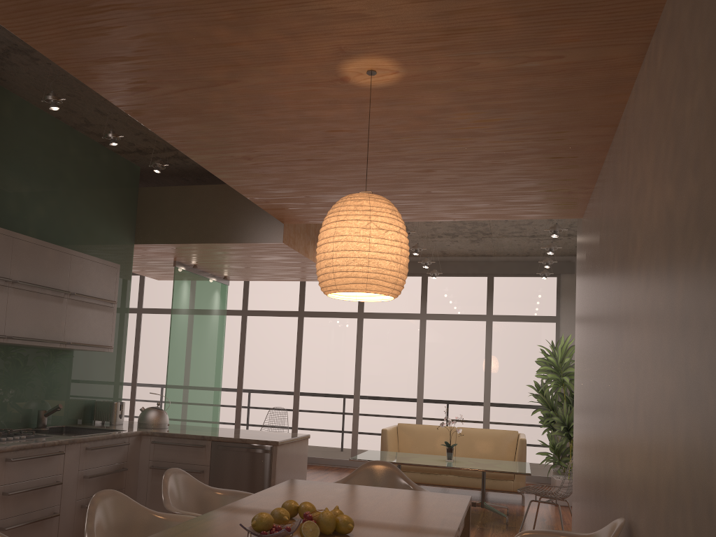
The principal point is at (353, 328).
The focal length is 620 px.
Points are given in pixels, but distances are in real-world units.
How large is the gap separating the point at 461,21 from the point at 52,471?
365cm

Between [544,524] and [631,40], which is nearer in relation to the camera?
[631,40]

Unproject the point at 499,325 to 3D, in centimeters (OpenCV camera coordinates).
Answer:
(223, -5, 941)

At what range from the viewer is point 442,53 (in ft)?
8.58

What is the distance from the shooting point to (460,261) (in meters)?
9.67

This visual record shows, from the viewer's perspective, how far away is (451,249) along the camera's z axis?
9.16 meters

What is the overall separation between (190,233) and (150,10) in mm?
3617

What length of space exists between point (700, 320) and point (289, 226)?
4.52 m

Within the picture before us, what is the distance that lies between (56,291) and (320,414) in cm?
600

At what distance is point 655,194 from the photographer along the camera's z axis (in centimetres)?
230

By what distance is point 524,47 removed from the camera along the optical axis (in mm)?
2536

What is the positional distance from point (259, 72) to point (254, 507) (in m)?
1.98

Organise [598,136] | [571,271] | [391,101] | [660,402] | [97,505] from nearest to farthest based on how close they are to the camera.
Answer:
[660,402], [97,505], [391,101], [598,136], [571,271]

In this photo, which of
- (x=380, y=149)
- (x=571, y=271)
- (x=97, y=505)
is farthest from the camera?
(x=571, y=271)

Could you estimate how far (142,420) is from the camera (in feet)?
17.3

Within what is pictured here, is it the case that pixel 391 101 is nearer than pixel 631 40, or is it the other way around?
pixel 631 40

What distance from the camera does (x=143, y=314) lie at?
11.0 m

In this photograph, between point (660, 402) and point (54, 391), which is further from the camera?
point (54, 391)

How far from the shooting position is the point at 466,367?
9.49 meters

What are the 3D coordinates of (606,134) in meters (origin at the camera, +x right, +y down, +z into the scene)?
(1.38, -1.05, 3.36)

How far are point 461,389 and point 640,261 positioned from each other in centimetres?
704

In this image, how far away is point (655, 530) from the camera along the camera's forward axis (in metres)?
2.15

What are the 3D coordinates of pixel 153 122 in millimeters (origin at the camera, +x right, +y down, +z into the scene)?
(-1132, -1165, 3496)
